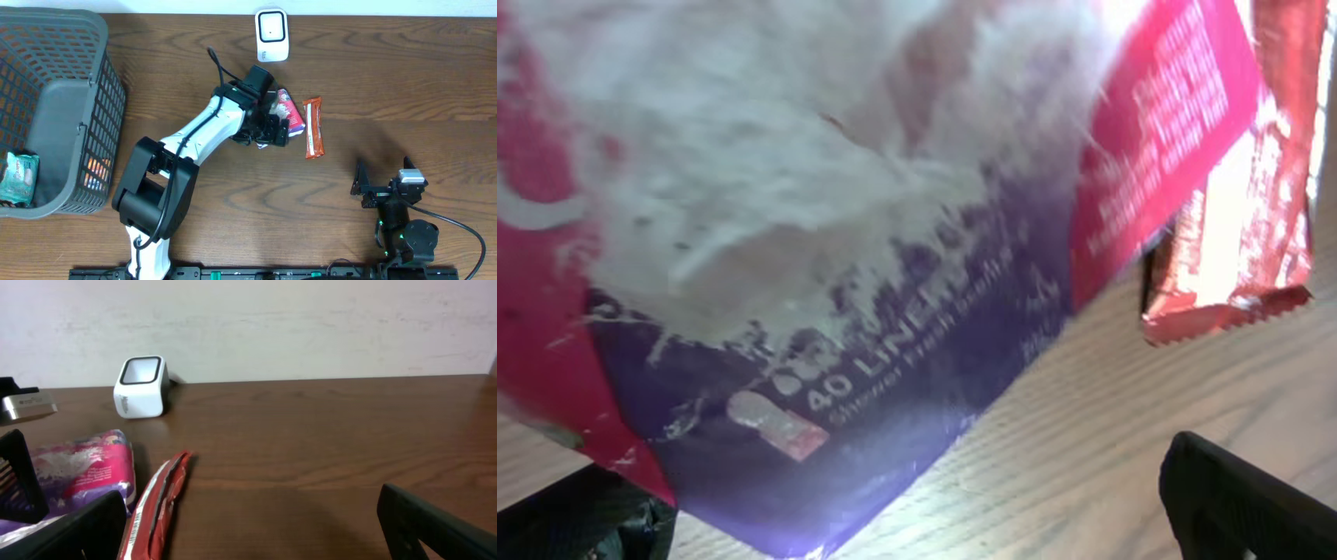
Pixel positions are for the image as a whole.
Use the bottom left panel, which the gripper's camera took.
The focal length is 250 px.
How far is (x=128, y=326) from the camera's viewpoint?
549 millimetres

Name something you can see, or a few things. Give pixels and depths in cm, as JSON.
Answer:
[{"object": "scanner", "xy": [141, 385], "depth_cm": 45.9}]

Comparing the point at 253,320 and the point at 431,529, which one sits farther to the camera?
the point at 253,320

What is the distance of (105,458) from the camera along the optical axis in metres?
0.29

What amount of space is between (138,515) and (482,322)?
72.8 centimetres

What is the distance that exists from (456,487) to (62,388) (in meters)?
0.81

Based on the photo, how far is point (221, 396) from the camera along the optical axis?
551 mm

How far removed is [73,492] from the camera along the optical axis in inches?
9.89

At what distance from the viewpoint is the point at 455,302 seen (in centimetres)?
50.8

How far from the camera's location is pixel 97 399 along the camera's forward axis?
0.57m

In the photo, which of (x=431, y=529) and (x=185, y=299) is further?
(x=185, y=299)

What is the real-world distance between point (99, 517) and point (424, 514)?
9.8cm

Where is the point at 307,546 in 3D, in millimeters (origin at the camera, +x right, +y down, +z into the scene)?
(60, 126, 246)

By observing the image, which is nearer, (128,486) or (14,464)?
(14,464)

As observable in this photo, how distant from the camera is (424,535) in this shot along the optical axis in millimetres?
72

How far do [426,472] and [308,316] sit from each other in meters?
0.37

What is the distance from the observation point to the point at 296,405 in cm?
49.5

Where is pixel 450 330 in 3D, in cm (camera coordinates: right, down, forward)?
(43.7, -19.0, 53.5)
